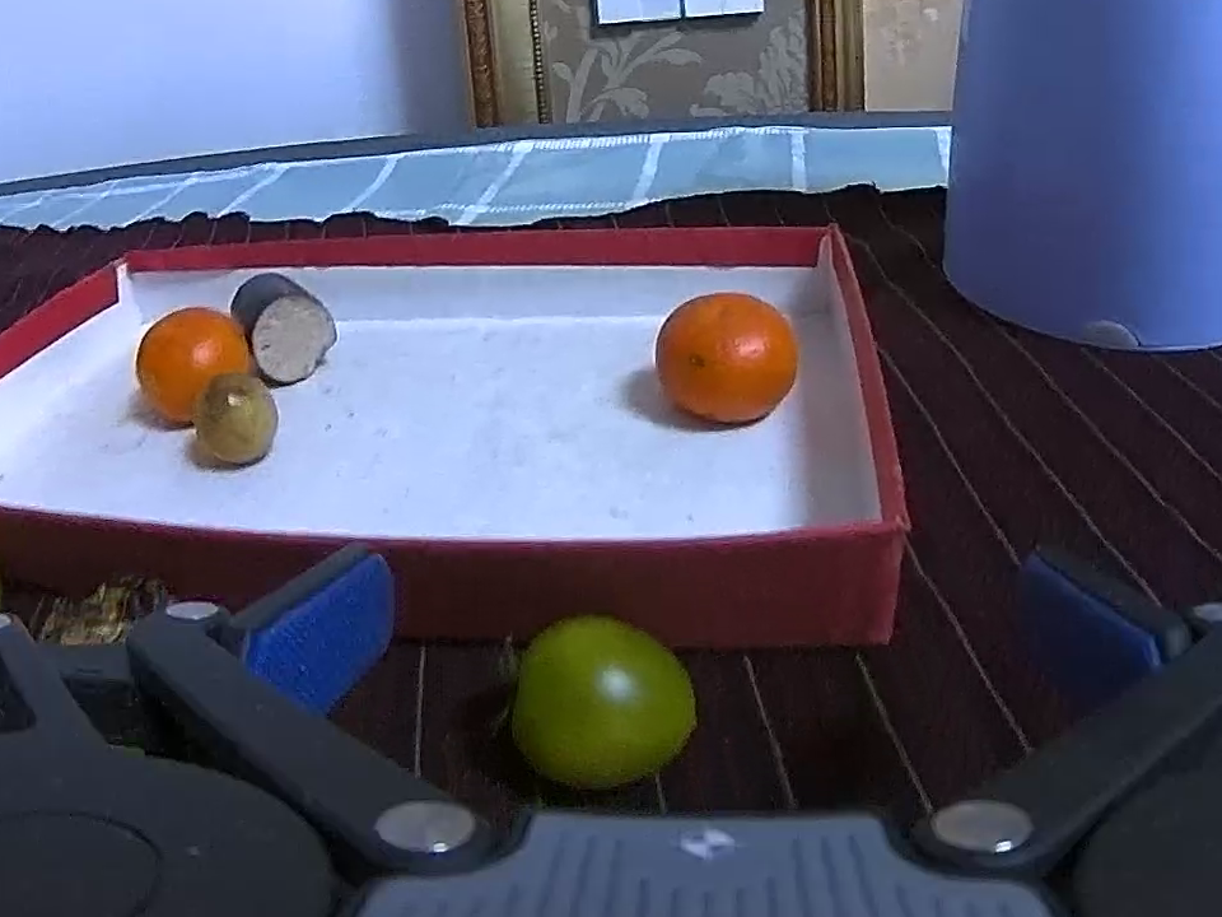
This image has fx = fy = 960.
If the photo were rotated 90 degrees clockwise, would the orange @ (x=723, y=350) appear above or below the tall blue kettle @ (x=1141, y=149)?
Answer: Above
With only the camera's flash lighting them and equally reflective surfaces, which should I tell someone will look dimmer, the tall blue kettle @ (x=1141, y=149) or the green round fruit @ (x=603, y=702)?
Answer: The tall blue kettle
Which has less clearance from the photo's top edge, the orange @ (x=723, y=350) or the green round fruit @ (x=603, y=702)?
Answer: The orange
If the tall blue kettle @ (x=1141, y=149) were stacked directly on top of the green round fruit @ (x=603, y=702), which way would the tall blue kettle @ (x=1141, y=149) have to shift sideways in the image: left or right?
Answer: Left
